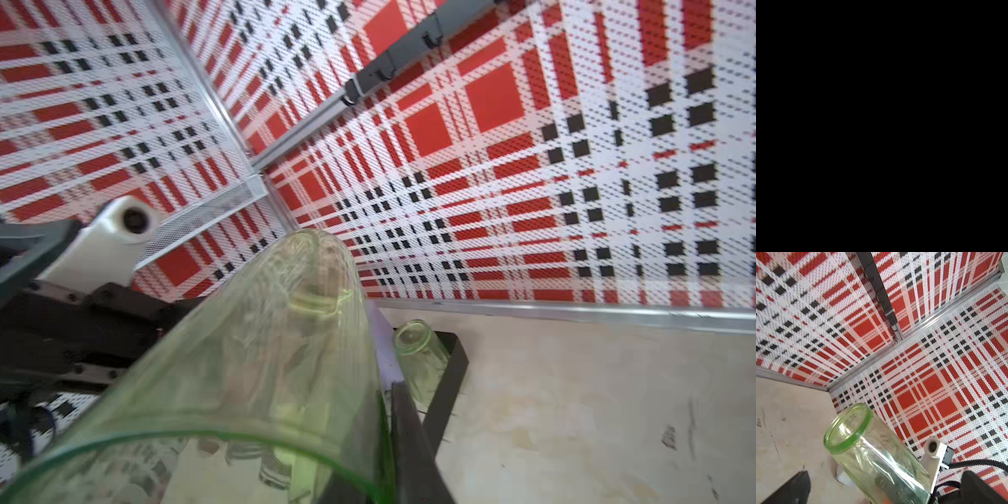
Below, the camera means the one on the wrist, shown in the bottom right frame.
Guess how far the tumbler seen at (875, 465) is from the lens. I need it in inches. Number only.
6.1
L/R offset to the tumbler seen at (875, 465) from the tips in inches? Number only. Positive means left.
+0.3
